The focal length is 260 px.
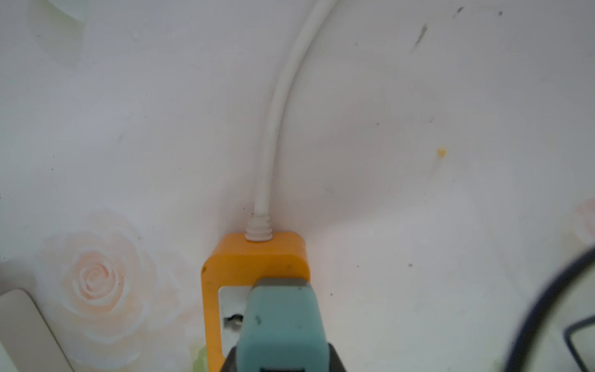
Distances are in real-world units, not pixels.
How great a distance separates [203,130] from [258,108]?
33 mm

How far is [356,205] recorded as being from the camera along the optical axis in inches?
5.57

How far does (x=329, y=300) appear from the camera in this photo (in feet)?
0.484

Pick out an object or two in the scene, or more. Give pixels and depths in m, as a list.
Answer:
- teal adapter (279,327): 0.076 m

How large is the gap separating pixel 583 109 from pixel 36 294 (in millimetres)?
329

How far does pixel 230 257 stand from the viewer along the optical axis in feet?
0.374

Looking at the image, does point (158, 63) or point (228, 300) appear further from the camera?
point (158, 63)

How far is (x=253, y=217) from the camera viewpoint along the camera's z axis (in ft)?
0.455

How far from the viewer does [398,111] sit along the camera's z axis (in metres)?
0.135

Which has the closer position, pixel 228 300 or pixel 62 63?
pixel 228 300

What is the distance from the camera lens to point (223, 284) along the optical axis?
0.377 feet

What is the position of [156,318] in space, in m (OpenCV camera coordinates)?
(-0.093, 0.081, 0.157)

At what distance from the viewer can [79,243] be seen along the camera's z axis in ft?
0.512

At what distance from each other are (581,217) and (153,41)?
232mm

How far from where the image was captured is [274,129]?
5.52 inches

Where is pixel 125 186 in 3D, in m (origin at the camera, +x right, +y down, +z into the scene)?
(-0.104, 0.001, 0.150)

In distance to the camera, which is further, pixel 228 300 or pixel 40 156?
pixel 40 156

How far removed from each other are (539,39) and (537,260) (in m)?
0.098
